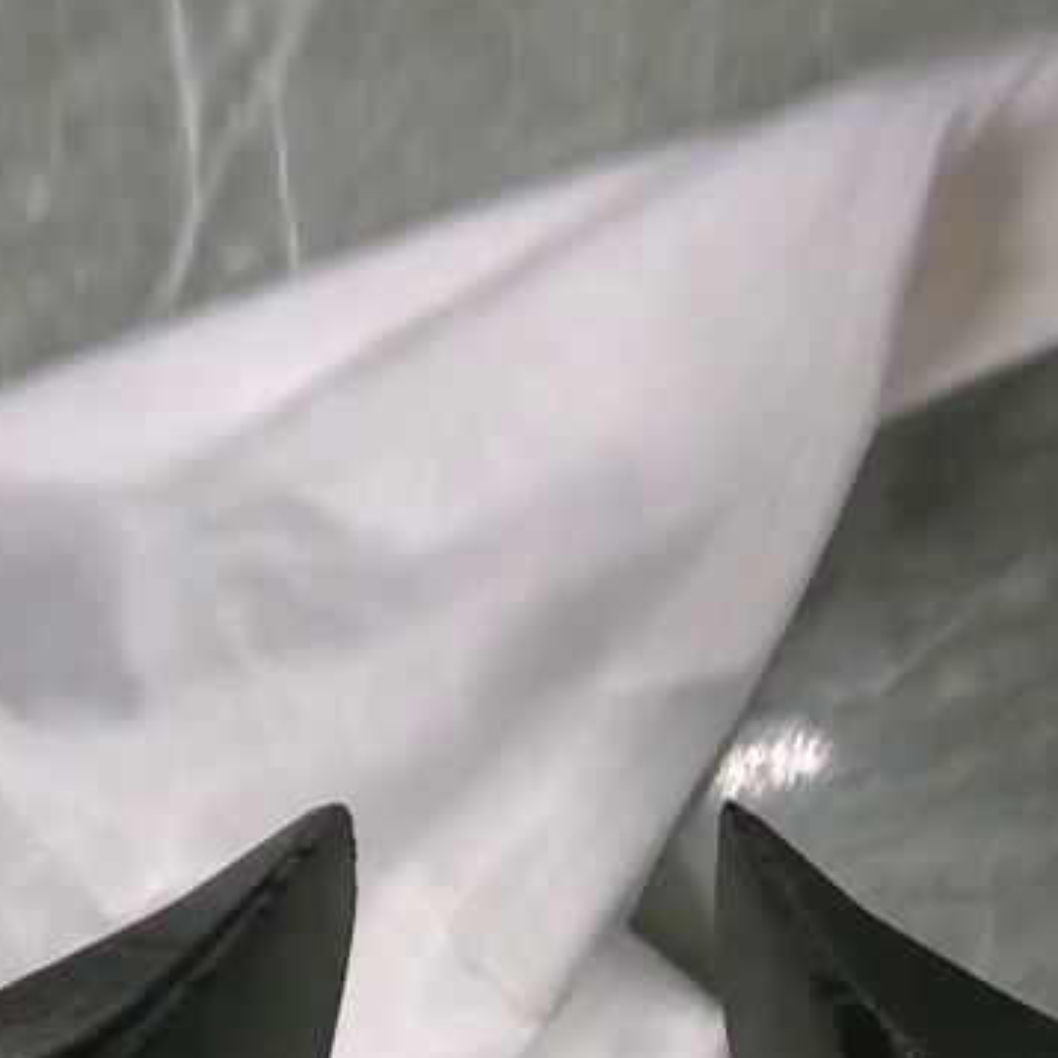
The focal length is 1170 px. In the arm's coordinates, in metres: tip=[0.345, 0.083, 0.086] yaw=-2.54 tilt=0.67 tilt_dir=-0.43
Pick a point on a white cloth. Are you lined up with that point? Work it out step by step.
White cloth: pixel (392, 638)
Going straight down, the gripper lands at: (612, 761)
Error right in the image ≈ -0.033 m
Error up in the image ≈ 0.018 m
Image right, in the arm's axes = (cos(yaw), sin(yaw)) = (cos(-2.54), sin(-2.54)) = (-0.824, -0.566)
Image up, in the arm's axes = (-sin(yaw), cos(yaw)) = (0.566, -0.824)
Move = error right × image right + error up × image up = -0.033 × (-0.824, -0.566) + 0.018 × (0.566, -0.824) = (0.037, 0.004) m
New position = tip + move = (0.345, 0.083) + (0.037, 0.004) = (0.382, 0.087) m
Length of the move = √(0.037² + 0.004²) = 0.037 m
Lined up (within 0.02 m)? 0.037 ≥ 0.02, so no
